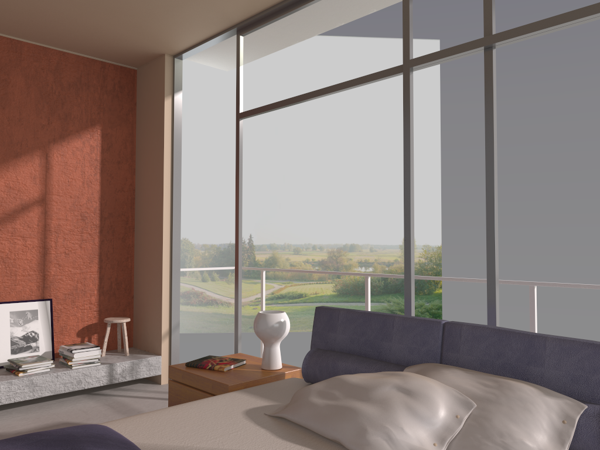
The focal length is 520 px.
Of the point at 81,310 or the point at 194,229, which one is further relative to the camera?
the point at 194,229

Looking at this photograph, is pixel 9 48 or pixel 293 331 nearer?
pixel 9 48

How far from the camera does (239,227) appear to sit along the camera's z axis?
4326 mm

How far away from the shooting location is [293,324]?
21.9 m

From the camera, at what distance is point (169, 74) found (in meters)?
5.04

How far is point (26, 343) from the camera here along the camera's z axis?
4547 millimetres

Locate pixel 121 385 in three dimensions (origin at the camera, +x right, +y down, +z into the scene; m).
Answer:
(-1.67, 1.50, 4.87)

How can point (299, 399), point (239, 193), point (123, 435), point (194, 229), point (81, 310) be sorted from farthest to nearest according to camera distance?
point (194, 229) > point (81, 310) > point (239, 193) > point (299, 399) > point (123, 435)

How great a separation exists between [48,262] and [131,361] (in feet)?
3.91

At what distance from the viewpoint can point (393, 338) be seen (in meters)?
2.61

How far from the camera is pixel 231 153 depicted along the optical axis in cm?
2195

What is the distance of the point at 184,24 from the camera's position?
436 centimetres

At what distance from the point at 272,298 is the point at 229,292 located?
1.81m

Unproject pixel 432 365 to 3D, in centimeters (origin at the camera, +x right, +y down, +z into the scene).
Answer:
(58, 62, 228)

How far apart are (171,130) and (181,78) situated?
1.73ft

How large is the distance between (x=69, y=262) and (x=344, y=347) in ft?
10.5

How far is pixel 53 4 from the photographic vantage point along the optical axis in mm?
3988

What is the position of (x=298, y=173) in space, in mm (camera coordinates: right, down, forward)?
(-62, -2183, 22126)

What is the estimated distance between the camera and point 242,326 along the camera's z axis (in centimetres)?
2169

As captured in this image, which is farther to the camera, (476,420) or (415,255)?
(415,255)

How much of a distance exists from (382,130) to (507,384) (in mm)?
21226

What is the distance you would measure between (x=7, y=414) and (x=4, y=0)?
3.17 meters

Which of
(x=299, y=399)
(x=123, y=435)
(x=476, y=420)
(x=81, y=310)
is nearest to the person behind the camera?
(x=476, y=420)
